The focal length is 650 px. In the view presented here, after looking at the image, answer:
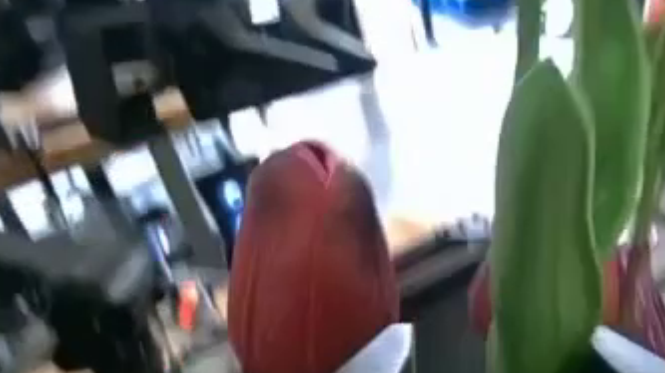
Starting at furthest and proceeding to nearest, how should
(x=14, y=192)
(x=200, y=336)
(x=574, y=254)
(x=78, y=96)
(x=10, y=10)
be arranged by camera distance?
(x=14, y=192) > (x=200, y=336) > (x=10, y=10) > (x=78, y=96) > (x=574, y=254)

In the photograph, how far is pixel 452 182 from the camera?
2659 millimetres

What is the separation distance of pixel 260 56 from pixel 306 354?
0.803 feet

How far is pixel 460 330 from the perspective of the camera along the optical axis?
0.571 metres

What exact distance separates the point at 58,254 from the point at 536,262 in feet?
1.665

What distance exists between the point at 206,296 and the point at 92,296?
8.09 inches

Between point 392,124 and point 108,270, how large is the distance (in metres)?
2.935

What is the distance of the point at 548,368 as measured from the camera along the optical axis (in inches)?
3.46

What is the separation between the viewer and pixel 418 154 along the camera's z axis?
117.53 inches

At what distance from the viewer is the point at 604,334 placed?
0.092m

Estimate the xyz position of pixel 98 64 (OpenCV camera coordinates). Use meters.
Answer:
(-0.105, -0.055, 0.329)

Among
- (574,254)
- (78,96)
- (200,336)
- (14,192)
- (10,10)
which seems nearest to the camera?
(574,254)

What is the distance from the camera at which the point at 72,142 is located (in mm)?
1483

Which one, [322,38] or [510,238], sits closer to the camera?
[510,238]

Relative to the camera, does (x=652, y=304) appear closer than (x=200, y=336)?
Yes

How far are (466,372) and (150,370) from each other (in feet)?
0.847

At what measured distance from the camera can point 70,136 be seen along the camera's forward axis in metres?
1.506

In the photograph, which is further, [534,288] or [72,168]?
[72,168]

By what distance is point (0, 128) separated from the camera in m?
1.648

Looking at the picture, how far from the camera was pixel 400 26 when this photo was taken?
4.491m

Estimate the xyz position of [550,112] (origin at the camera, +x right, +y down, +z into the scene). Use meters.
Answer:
(0.028, -0.010, 0.081)

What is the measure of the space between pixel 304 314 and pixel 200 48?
252 mm

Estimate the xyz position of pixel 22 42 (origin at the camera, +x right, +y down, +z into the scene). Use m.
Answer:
(-0.180, -0.084, 0.432)
